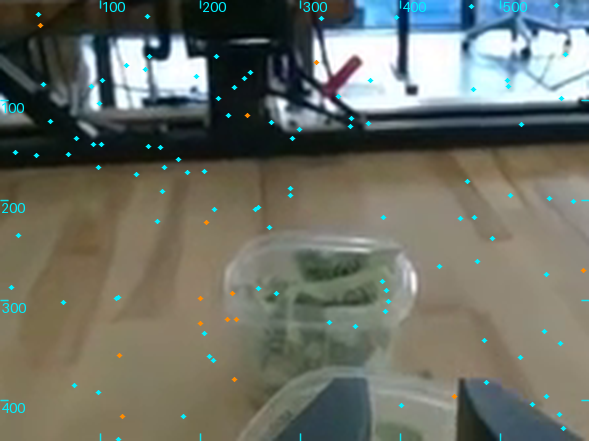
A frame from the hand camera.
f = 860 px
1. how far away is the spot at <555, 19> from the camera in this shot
4549 mm
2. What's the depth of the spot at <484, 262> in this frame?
538 mm
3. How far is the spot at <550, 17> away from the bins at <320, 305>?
4516 mm
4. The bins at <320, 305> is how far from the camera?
392 mm
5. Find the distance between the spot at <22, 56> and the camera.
1712 mm
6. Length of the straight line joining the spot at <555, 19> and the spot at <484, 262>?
4344 mm
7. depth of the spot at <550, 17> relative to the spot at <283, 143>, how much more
3809 mm
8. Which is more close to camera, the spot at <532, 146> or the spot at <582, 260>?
The spot at <582, 260>
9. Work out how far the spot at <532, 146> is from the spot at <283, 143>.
219 mm
